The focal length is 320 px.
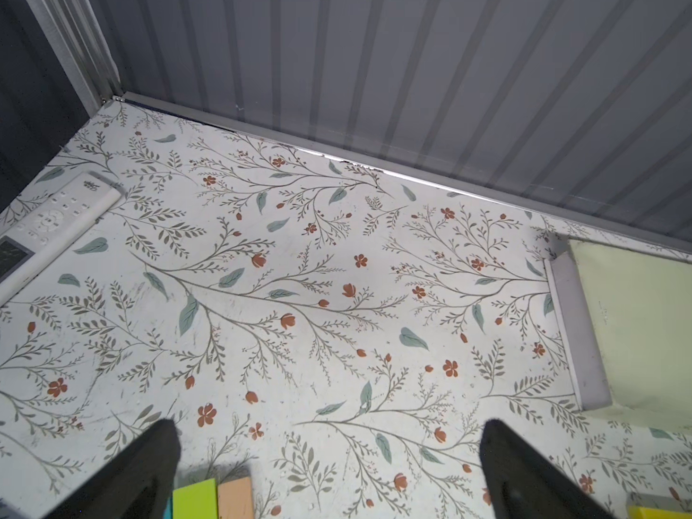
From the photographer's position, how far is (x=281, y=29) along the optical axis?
0.375m

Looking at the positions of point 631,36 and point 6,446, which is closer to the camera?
point 6,446

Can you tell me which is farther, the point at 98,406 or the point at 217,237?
the point at 217,237

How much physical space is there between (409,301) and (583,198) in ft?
1.106

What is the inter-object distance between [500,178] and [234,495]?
1.614 ft

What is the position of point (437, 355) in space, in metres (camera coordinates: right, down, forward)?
(0.093, 0.092, 0.335)

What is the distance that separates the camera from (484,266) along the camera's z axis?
1.318ft

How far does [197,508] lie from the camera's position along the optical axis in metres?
0.229

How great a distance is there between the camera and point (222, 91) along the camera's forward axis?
453mm

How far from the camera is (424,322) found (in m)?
0.351

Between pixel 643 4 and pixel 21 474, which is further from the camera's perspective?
pixel 643 4

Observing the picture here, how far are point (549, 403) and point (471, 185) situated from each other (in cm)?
29.3

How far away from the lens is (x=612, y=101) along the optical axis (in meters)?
0.378

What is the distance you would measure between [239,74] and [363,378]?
1.316 ft

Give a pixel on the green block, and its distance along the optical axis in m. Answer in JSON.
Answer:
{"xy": [196, 509], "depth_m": 0.229}

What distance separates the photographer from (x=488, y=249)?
0.416 metres

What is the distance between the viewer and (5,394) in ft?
0.815

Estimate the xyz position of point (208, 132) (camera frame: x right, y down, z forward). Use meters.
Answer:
(-0.193, -0.166, 0.431)
